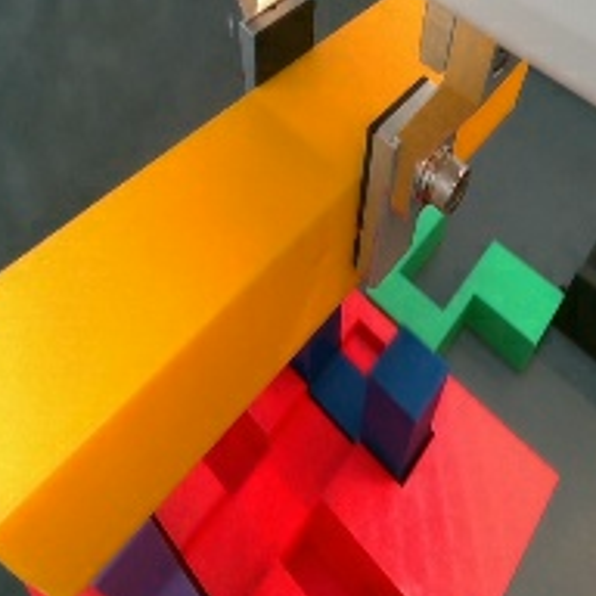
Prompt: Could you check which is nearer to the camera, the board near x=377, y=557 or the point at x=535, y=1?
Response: The point at x=535, y=1.

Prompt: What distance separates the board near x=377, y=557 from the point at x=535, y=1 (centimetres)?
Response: 23.7 cm.

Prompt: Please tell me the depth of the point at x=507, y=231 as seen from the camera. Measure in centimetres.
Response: 42.7 cm.

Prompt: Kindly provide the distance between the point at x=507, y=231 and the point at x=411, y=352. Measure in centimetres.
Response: 23.1 cm.

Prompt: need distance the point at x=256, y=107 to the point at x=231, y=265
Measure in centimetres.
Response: 4.7 cm.

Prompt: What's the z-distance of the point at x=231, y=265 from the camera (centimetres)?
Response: 11.5 cm.

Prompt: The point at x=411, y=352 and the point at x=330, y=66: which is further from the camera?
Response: The point at x=411, y=352.

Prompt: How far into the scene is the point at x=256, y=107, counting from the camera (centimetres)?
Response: 14.3 cm.

